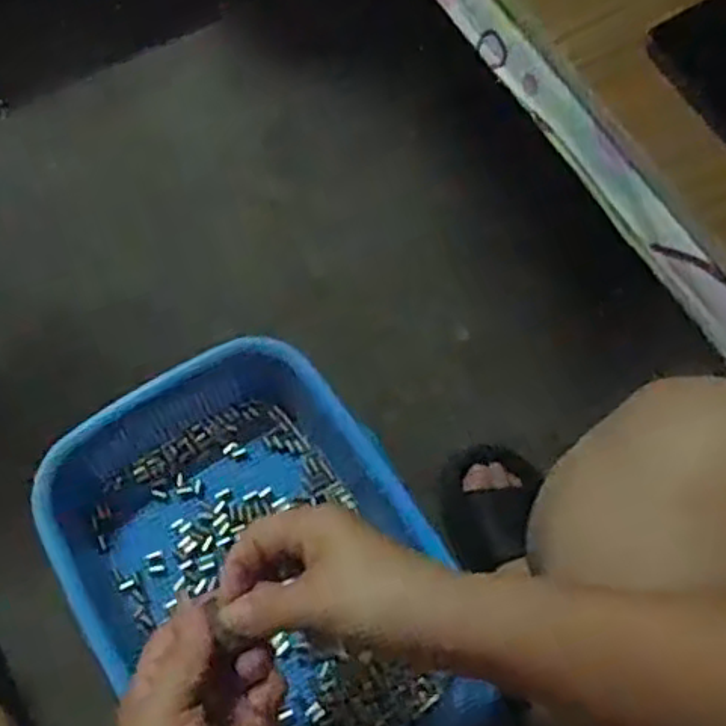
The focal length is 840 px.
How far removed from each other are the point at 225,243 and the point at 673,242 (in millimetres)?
594

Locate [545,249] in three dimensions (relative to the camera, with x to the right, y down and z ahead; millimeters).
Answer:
(194, -122, 923)

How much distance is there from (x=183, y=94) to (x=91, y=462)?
0.554 m

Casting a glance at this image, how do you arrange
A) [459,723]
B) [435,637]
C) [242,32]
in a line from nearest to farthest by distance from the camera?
[435,637]
[459,723]
[242,32]

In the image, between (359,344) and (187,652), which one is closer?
(187,652)

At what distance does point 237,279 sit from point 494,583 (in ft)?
2.275

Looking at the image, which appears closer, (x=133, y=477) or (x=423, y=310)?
(x=133, y=477)

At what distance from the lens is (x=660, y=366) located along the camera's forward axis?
0.881 m

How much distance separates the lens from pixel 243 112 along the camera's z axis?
3.245 feet

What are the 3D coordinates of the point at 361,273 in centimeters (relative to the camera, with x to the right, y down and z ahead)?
(-0.4, -10.9, 102.6)

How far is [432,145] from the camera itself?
95.8 centimetres

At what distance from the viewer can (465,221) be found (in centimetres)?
96.9

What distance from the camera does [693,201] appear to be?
613 millimetres

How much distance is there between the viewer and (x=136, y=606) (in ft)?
1.841

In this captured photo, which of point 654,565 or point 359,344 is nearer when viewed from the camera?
point 654,565

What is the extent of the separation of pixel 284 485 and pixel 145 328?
0.497 m

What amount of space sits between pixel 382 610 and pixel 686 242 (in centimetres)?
32.6

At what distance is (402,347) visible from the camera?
1033 mm

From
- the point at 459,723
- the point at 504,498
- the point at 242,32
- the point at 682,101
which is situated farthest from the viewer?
the point at 242,32

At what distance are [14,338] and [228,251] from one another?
278 mm

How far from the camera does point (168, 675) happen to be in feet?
1.339

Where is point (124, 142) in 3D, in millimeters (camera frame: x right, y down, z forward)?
(-287, -265, 986)

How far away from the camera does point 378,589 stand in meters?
0.409
